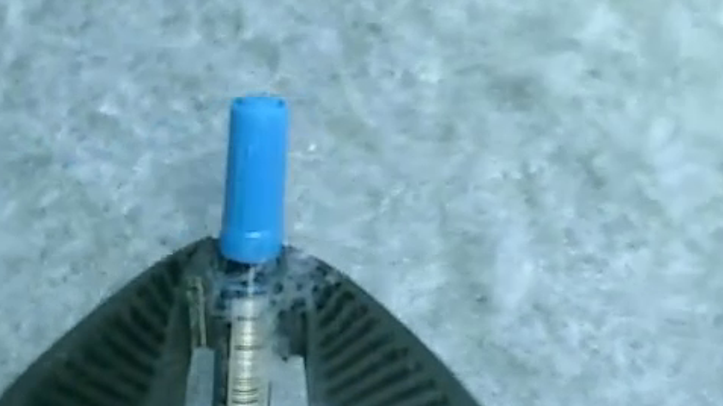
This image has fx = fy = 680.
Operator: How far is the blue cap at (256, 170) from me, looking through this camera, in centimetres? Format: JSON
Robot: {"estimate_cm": 11}
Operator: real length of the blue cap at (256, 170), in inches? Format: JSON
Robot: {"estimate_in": 1}
